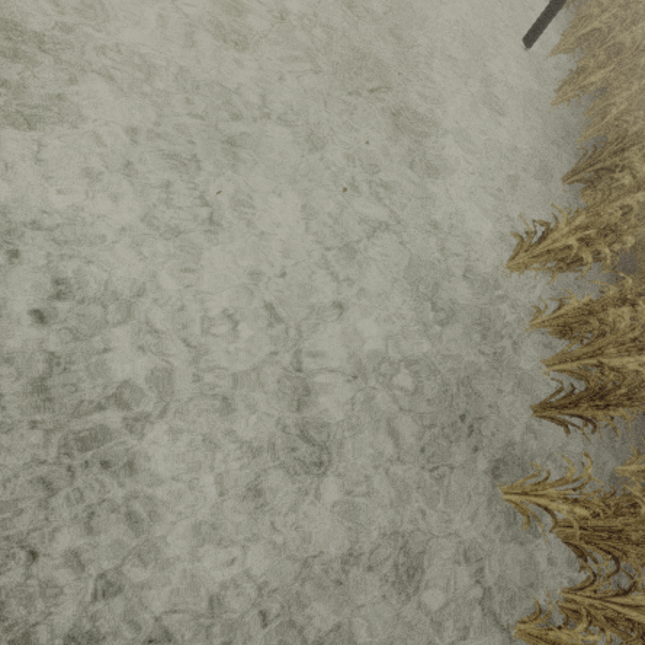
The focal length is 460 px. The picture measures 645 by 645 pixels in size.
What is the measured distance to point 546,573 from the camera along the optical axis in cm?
586

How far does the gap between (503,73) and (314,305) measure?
23.2 feet

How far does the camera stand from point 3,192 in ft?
14.0

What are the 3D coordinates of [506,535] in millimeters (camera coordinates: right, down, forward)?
(2240, 2530, 5731)

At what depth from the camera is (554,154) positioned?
8.73m

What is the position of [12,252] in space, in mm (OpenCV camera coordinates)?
(-2625, -633, 4202)

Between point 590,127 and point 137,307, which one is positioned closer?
point 137,307

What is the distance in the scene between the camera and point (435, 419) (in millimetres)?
5707

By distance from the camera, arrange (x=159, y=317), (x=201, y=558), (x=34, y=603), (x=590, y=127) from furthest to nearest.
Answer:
(x=590, y=127) → (x=159, y=317) → (x=201, y=558) → (x=34, y=603)

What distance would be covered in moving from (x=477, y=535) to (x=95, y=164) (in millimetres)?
5769

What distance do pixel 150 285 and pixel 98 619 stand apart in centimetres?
265

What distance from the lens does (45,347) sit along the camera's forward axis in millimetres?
4141

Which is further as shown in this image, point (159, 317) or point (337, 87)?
point (337, 87)

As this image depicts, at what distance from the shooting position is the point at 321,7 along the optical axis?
6829 millimetres

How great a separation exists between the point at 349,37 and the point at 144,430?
20.9 ft

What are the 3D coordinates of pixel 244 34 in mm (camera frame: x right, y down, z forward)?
(-1039, -3901, 5996)

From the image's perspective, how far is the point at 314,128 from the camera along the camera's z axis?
6086 mm

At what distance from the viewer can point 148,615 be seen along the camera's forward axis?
402 centimetres

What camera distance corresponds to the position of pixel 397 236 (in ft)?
20.4

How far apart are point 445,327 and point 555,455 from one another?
243 centimetres

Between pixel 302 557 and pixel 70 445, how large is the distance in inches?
89.1

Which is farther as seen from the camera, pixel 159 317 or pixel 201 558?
pixel 159 317

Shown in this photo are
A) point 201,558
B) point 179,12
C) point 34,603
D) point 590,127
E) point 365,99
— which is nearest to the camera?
point 34,603
